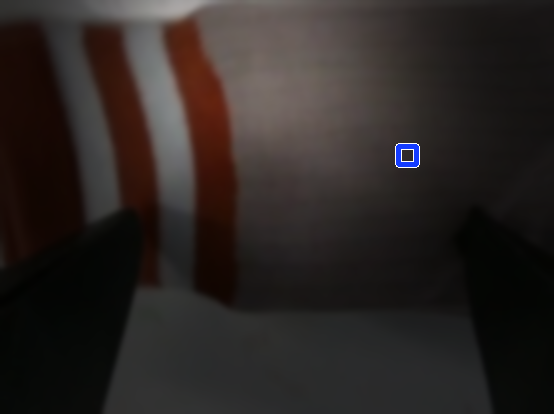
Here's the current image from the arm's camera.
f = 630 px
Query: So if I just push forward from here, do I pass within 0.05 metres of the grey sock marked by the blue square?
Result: Yep
